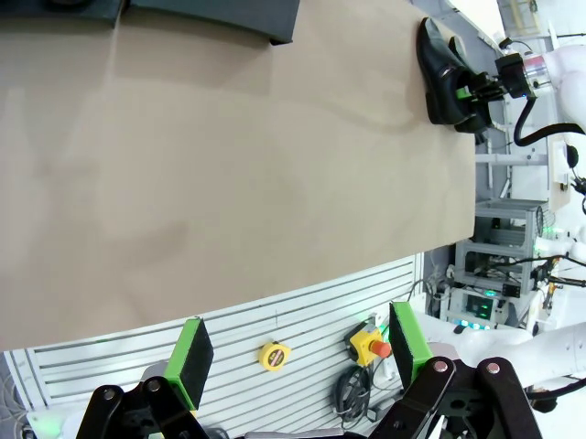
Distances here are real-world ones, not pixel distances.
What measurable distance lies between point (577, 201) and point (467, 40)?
1.907 m

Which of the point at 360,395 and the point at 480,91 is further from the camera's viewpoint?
the point at 360,395

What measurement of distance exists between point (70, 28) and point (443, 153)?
0.775 meters

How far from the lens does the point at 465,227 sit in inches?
33.11

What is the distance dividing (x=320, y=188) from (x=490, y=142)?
3.165 meters

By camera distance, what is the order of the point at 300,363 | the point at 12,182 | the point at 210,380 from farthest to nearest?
the point at 300,363
the point at 210,380
the point at 12,182

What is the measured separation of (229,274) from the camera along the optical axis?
441mm

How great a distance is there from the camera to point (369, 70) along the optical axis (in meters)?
0.563

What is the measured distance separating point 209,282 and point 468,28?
3484mm

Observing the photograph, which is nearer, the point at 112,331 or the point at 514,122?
the point at 112,331

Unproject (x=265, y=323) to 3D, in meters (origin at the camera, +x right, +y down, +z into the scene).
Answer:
(-0.058, 0.198, 0.651)

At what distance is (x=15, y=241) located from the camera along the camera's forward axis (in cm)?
27.4

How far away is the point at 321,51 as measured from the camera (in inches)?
19.52

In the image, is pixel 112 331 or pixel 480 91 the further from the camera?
pixel 480 91

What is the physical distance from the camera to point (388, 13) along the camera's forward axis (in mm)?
588

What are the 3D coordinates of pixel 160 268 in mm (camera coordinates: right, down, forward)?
(-164, 53, 383)

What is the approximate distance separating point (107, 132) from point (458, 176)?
78.7 cm

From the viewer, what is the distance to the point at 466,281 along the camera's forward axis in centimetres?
244.6

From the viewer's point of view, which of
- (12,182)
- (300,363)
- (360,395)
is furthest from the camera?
(360,395)

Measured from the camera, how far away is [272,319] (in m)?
0.658

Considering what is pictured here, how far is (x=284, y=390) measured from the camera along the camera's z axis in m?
0.697

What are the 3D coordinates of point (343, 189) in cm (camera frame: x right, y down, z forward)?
(8.2, -5.9, 55.1)

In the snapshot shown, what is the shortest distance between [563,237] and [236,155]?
2979 mm
